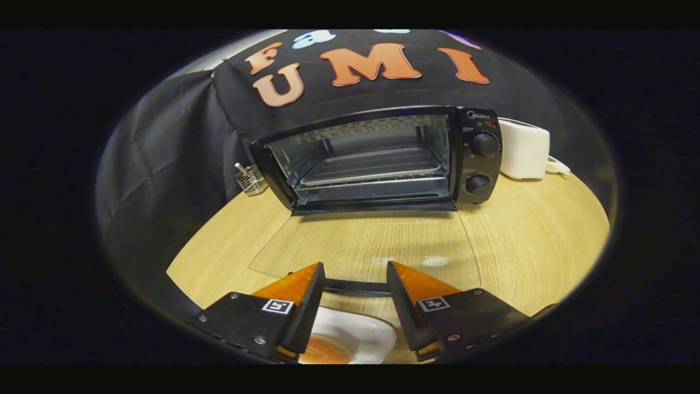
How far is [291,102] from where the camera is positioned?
631mm

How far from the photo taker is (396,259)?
0.205 m

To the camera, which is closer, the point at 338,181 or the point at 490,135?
the point at 490,135

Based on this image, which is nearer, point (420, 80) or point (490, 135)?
point (490, 135)

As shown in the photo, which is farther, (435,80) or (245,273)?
(435,80)

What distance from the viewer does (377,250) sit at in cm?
22.5

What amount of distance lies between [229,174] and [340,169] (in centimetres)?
90.5

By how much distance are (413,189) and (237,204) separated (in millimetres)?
545

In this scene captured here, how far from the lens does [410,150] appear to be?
0.346 meters

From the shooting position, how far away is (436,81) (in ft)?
1.467

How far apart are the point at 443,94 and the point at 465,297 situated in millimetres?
701

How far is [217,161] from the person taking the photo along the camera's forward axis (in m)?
0.773

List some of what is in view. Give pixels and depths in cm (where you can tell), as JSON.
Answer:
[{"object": "wooden table", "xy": [536, 236]}, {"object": "bare wire rack", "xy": [372, 167]}, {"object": "white plate", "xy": [363, 333], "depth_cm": 12.7}, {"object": "white appliance", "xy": [524, 149]}, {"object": "small metal wire holder", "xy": [251, 180]}, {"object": "black toaster oven", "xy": [479, 159], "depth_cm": 17.7}]

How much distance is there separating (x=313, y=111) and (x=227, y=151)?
1.964ft

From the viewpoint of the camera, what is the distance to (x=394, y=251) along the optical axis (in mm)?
216

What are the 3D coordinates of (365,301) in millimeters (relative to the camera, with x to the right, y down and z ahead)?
(11, 119, 164)

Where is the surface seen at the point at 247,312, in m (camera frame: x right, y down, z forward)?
(-0.054, 0.062, 0.061)

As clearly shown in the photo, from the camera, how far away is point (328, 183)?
292 mm
